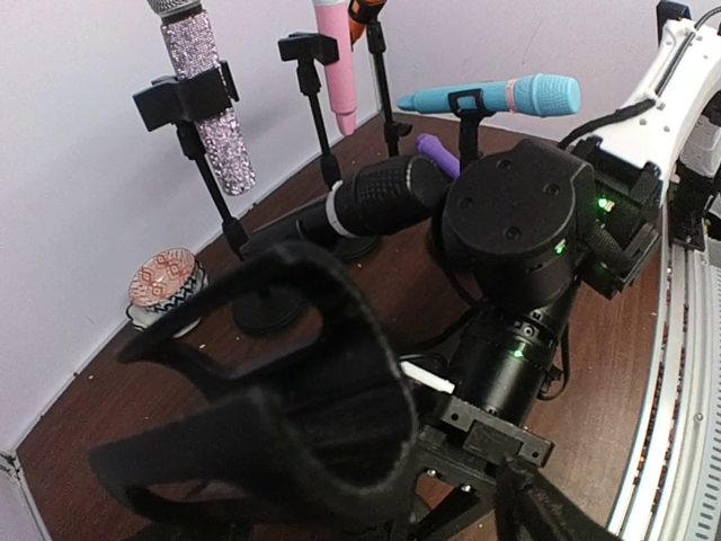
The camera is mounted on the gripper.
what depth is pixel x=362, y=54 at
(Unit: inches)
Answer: About 33.5 inches
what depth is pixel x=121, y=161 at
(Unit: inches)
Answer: About 19.1 inches
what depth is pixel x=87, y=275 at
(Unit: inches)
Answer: About 19.4 inches
